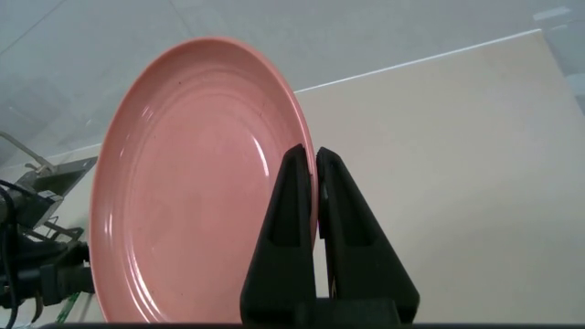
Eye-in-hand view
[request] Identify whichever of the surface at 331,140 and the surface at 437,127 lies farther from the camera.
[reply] The surface at 331,140.
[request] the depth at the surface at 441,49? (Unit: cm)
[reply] Roughly 53.1cm.
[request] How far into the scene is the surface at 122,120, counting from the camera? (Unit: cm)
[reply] Roughly 18.2cm.
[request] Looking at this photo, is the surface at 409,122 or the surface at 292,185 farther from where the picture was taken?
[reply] The surface at 409,122.
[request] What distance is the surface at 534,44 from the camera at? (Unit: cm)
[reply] Roughly 44.3cm.
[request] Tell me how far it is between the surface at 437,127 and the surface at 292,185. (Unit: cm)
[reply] Roughly 38.7cm.
